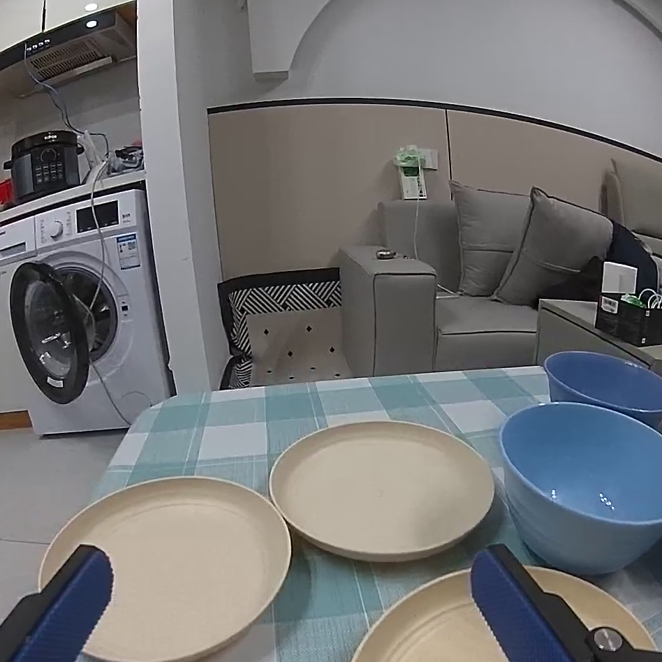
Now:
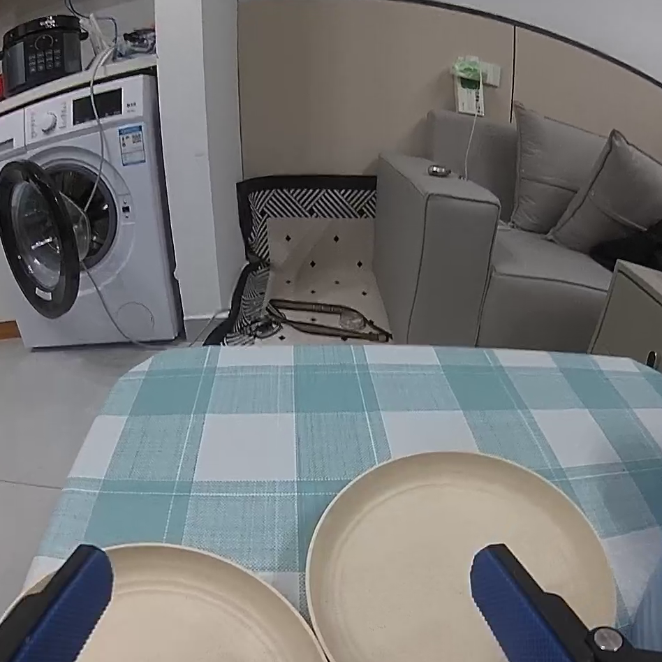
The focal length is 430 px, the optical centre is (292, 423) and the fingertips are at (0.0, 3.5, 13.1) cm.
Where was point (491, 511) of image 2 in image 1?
[399, 454]
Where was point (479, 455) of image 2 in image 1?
[391, 422]
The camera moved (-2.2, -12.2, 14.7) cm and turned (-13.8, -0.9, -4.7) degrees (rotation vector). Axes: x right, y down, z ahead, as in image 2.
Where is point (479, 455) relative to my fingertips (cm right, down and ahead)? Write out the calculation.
Same point in image 1: (391, 422)
Lens distortion: noticeable, but triangulation still works here
With the camera's turn undone = (391, 422) rotated by (13.8, 0.9, 4.7) degrees = (405, 325)
Parallax in y = 325 - 455 = -130 px
Pixels from centre = 325 - 423 = -98 px
Depth = (focal length × move down - pixels from centre × move ahead) / parallax = (430 × (-12.2) - (-98) × 14.7) / (-130) = (-5246 - (-1440.6)) / (-130) = -3805.4 / (-130) = 29.3 cm
Right of the camera ≈ 13.7 cm
Down from the camera ≈ 2.4 cm
From the fingertips = (right, down, depth) - fingertips = (13.7, 2.4, 29.3) - (0.0, 3.5, 13.1) = (13.7, -1.1, 16.2) cm
Between the fingers? no
